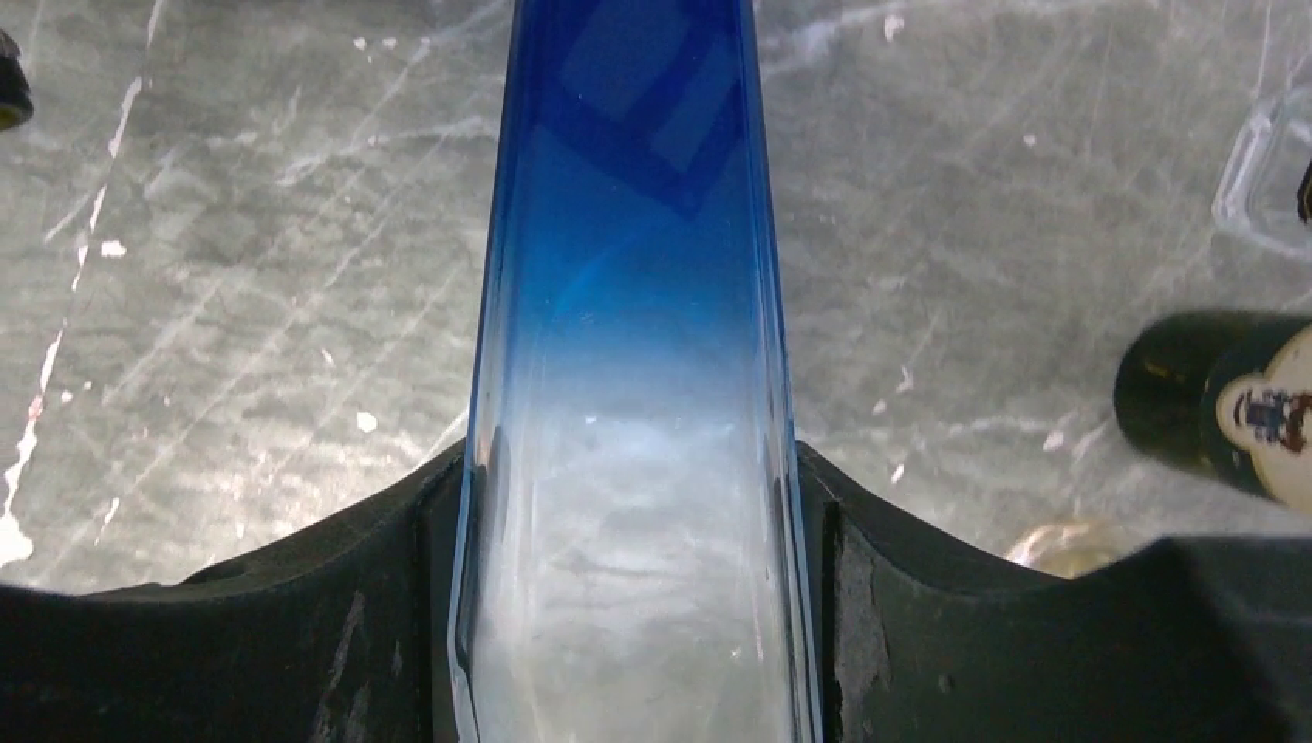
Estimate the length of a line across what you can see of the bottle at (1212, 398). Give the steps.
True span ~ 7.0 cm
Endpoints: (1212, 310), (1212, 477)
Span in pixels = 477 - 310 = 167 px
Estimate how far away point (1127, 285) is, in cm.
29.8
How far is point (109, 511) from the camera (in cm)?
26.4
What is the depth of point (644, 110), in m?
0.149
